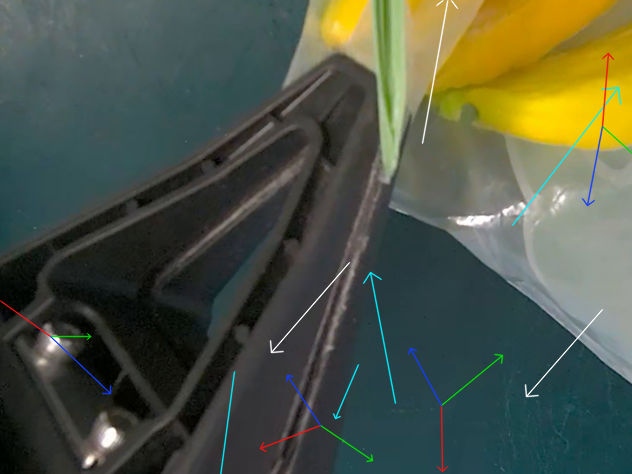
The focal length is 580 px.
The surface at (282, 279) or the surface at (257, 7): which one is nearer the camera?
The surface at (282, 279)
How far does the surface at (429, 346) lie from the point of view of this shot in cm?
31.8 cm
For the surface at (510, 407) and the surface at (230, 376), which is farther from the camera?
The surface at (510, 407)
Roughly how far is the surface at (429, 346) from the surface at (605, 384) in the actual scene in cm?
11.5 cm
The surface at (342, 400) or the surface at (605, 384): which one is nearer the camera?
The surface at (342, 400)
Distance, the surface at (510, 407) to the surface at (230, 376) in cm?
29.4 cm
